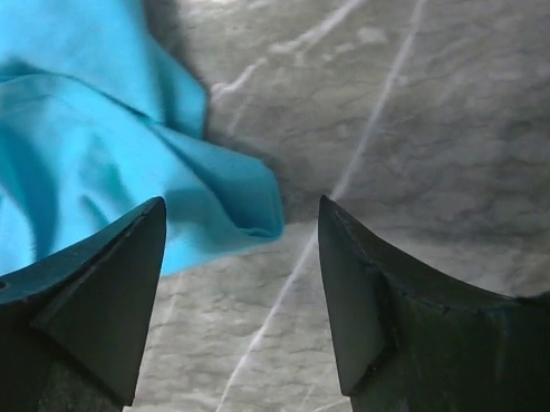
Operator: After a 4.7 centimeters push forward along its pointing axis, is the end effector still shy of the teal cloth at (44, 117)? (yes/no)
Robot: No.
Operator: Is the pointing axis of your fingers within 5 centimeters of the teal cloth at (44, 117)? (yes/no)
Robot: No.
